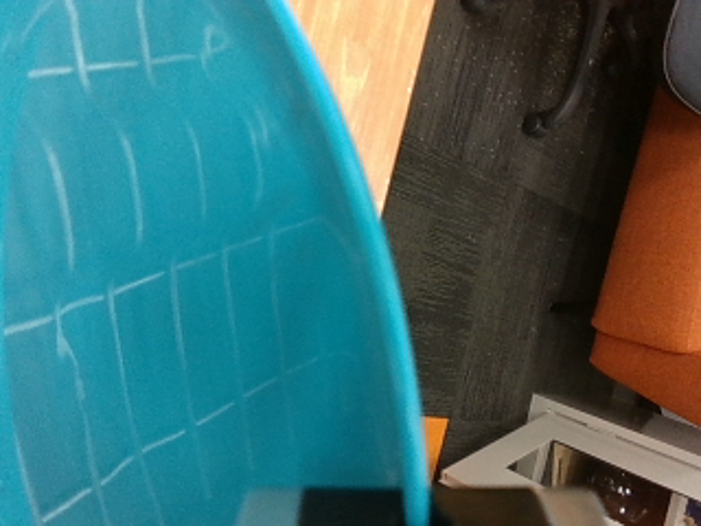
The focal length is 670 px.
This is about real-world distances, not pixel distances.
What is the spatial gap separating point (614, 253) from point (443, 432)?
0.599 m

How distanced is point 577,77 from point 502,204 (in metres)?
0.335

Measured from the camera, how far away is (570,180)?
69.04 inches

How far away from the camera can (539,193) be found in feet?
5.514

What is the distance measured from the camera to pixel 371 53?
39.7cm

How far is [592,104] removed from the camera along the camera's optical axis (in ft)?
5.766

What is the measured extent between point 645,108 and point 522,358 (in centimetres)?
80.4

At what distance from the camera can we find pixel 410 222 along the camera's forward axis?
4.647ft

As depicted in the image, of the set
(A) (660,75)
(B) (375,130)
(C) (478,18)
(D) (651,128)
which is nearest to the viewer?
(B) (375,130)

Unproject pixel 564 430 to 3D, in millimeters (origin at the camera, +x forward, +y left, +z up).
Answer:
(1722, -517, -432)

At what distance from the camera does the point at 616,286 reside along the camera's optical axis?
1.602 metres

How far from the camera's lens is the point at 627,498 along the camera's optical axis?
5.734ft

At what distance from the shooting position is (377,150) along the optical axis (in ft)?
1.356

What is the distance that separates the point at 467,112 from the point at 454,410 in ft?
2.289

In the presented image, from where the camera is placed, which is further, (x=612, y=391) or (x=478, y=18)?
(x=612, y=391)

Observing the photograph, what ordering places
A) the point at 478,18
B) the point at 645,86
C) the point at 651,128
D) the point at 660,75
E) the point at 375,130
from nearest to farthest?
the point at 375,130 → the point at 660,75 → the point at 478,18 → the point at 651,128 → the point at 645,86

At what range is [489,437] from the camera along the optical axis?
171.1cm

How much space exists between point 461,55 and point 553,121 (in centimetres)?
29.0

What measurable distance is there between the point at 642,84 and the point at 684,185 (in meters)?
0.496

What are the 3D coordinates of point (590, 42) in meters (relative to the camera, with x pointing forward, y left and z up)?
(1.551, -0.525, 0.503)

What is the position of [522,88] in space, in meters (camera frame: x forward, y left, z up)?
(1.573, -0.375, 0.404)

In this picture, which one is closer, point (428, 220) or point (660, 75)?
point (660, 75)

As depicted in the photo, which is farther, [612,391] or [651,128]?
[612,391]
